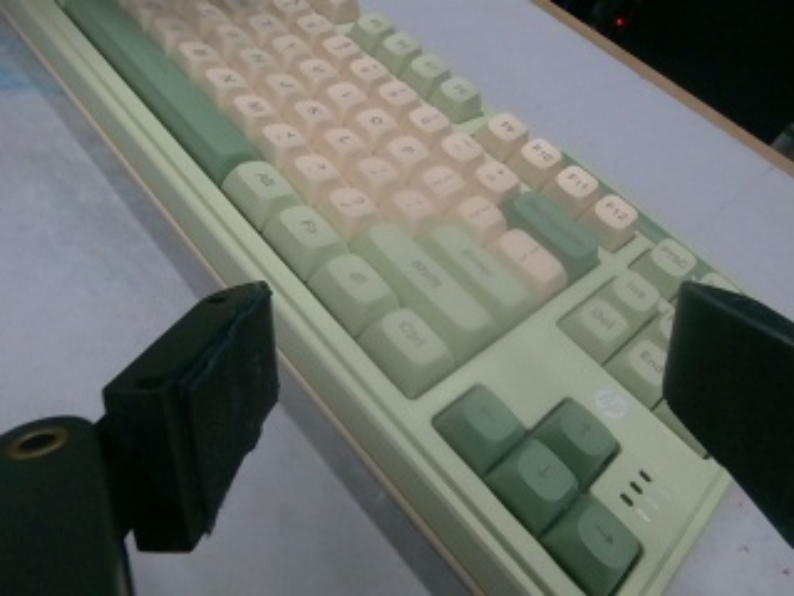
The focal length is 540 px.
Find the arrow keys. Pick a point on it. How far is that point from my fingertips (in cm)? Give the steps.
Where the fingertips would meet: at (470, 329), depth: about 11.2 cm
Arrow keys: at (542, 478), depth: about 12.8 cm
Ahead = object depth - fingertip depth = 12.8 - 11.2 = 1.6 cm
Right of the fingertips: about 1.8 cm
Down from the fingertips: about 3.6 cm
Distance = sqrt(ahead^2 + right^2 + down^2) = sqrt(1.6^2 + 1.8^2 + 3.6^2) = 4.3 cm
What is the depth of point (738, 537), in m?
0.17
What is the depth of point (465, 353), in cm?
15.2
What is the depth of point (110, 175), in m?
0.19
